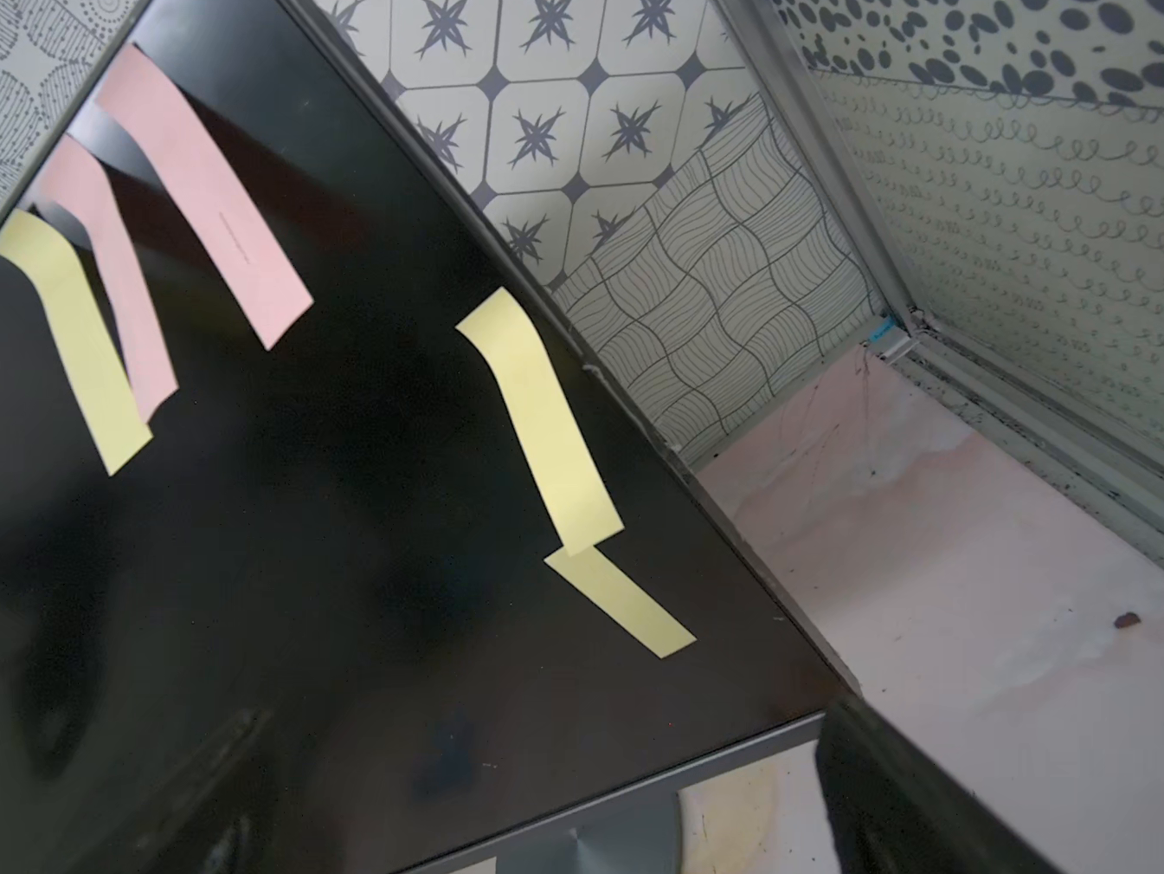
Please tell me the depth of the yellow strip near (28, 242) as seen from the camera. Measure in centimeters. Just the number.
16.7

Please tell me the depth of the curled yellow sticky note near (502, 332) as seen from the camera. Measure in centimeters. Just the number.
17.5

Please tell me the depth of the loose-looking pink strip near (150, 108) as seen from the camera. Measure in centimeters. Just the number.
14.7

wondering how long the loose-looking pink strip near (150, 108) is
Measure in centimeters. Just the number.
7.5

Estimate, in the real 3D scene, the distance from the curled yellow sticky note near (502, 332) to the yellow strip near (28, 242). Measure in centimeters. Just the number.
13.8

